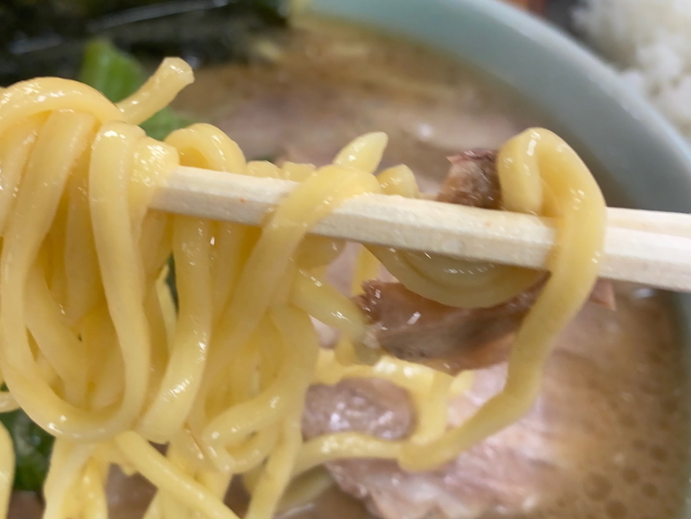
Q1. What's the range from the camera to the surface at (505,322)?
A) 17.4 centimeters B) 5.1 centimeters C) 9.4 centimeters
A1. A) 17.4 centimeters

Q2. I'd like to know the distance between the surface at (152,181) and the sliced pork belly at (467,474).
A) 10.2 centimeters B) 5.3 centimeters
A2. A) 10.2 centimeters

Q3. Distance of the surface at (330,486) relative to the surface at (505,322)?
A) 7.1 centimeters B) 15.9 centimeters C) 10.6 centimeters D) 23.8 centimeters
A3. A) 7.1 centimeters

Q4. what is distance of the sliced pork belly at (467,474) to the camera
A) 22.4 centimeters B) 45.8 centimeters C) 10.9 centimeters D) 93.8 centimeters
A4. A) 22.4 centimeters

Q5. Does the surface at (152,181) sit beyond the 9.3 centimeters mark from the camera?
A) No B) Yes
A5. B) Yes

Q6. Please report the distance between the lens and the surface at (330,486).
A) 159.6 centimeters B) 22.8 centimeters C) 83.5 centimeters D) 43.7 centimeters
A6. B) 22.8 centimeters

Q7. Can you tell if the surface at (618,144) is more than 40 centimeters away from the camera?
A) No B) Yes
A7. A) No

